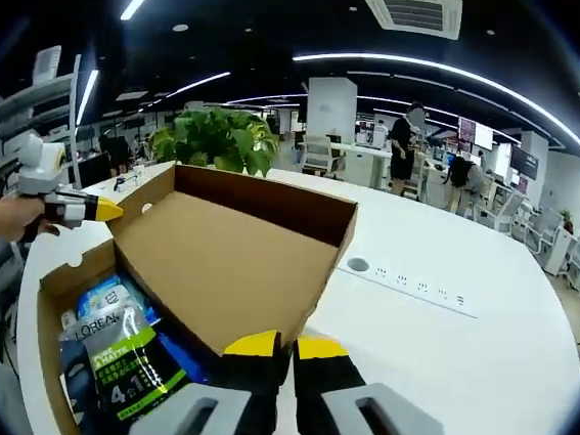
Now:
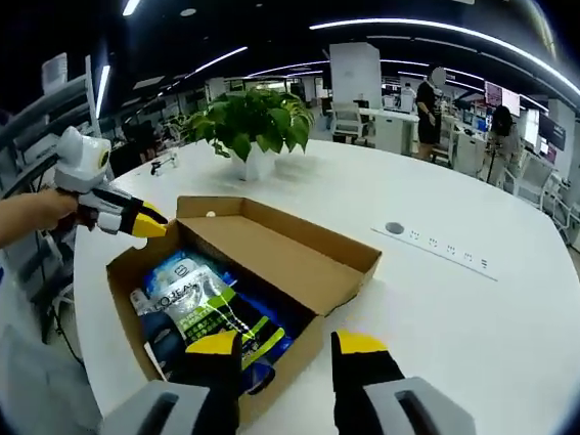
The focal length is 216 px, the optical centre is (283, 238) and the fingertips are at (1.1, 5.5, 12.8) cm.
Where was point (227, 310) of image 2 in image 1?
[142, 353]
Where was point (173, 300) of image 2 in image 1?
[94, 330]
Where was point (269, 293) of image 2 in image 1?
[191, 341]
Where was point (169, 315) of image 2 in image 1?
[86, 348]
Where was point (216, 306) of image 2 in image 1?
[133, 347]
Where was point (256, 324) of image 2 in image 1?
[171, 378]
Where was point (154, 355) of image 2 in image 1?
[67, 390]
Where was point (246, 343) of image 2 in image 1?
[157, 399]
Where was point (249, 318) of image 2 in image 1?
[164, 369]
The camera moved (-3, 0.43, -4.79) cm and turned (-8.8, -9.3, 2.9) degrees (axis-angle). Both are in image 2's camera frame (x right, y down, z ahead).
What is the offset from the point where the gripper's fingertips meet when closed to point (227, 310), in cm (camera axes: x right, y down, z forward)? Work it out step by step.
Match in image 1: (142, 353)
Lens distortion: too large to triangulate
Depth: about 21.0 cm
Right of the camera: about -5.9 cm
Down from the camera: about 7.4 cm
Offset = (right, down, depth) - fingertips = (-5.9, 7.4, 21.0) - (1.1, 5.5, 12.8) = (-7.0, 1.9, 8.2) cm
Between the fingers? no
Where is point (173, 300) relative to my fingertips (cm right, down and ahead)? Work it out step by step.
Match in image 1: (94, 330)
Lens distortion: too large to triangulate
Depth: about 23.0 cm
Right of the camera: about -13.4 cm
Down from the camera: about 7.5 cm
Offset = (right, down, depth) - fingertips = (-13.4, 7.5, 23.0) - (1.1, 5.5, 12.8) = (-14.5, 2.0, 10.2) cm
Between the fingers? no
